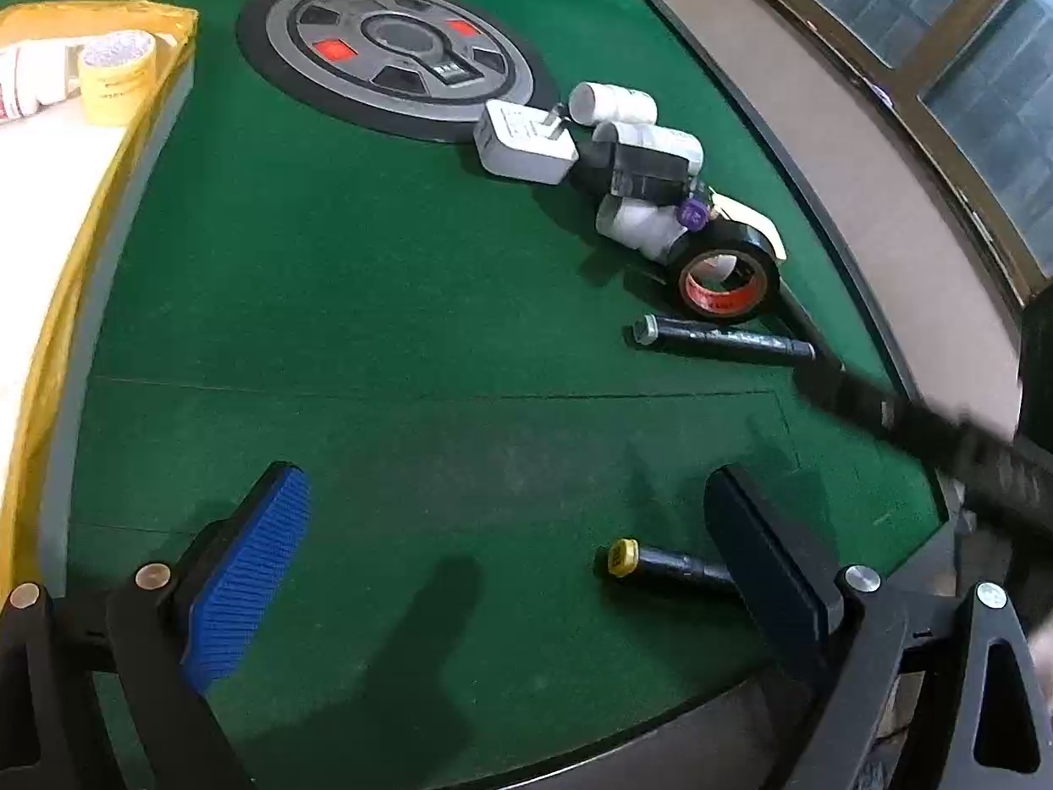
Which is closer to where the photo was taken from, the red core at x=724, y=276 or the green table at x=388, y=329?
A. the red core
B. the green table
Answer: B
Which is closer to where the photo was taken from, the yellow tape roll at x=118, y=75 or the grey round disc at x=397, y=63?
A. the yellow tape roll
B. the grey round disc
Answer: A
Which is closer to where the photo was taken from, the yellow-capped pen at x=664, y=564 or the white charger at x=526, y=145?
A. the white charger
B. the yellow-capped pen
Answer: B
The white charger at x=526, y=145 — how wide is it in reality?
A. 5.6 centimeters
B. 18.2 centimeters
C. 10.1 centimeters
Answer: A
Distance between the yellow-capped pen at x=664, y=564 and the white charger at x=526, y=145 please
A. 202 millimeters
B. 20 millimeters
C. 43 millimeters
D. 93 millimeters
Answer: A
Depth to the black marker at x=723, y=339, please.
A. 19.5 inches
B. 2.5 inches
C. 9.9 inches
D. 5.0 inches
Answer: C
